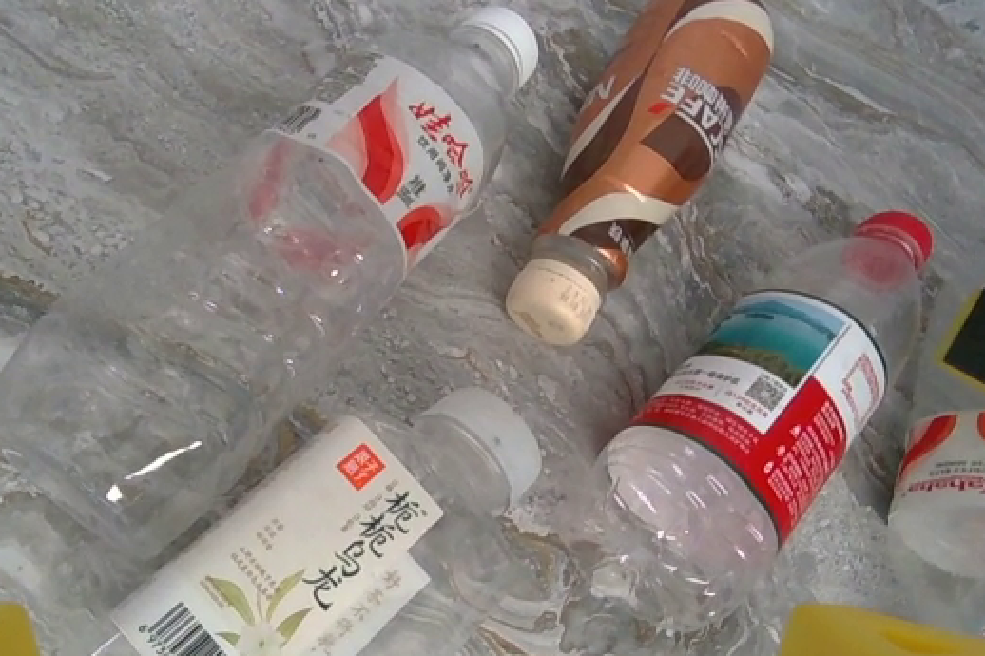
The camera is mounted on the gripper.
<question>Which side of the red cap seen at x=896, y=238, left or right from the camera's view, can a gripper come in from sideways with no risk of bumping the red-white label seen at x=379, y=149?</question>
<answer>right</answer>
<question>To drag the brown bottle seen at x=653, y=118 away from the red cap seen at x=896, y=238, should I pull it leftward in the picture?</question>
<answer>yes</answer>
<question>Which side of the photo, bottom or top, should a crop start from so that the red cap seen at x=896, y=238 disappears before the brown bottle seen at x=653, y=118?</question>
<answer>bottom</answer>
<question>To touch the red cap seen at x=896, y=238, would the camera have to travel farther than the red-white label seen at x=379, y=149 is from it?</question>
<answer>yes</answer>
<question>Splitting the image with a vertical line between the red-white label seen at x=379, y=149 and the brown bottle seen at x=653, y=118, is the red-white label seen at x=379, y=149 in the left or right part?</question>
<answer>left</answer>
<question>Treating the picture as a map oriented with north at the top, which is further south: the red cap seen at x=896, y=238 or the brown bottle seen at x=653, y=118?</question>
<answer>the red cap</answer>
